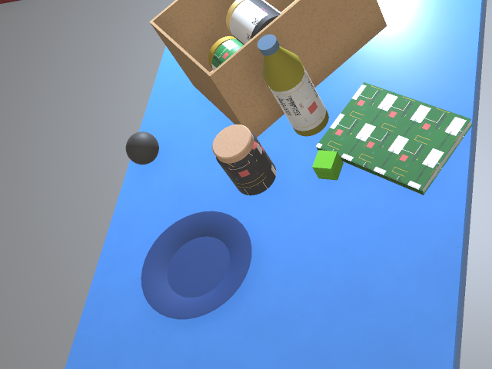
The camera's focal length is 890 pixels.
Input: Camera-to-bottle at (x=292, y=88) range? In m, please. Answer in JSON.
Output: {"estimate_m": 1.34}
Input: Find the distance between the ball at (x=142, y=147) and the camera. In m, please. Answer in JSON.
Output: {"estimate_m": 1.50}
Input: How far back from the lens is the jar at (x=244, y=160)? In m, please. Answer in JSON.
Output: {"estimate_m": 1.34}
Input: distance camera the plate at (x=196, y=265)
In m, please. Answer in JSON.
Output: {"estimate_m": 1.37}
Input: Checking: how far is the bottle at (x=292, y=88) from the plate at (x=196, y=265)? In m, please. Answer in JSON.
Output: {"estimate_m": 0.31}
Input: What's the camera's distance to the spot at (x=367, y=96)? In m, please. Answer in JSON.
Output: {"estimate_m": 1.41}
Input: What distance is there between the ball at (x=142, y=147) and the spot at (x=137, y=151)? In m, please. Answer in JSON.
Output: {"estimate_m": 0.01}
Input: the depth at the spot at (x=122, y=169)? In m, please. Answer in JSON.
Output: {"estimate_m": 2.72}
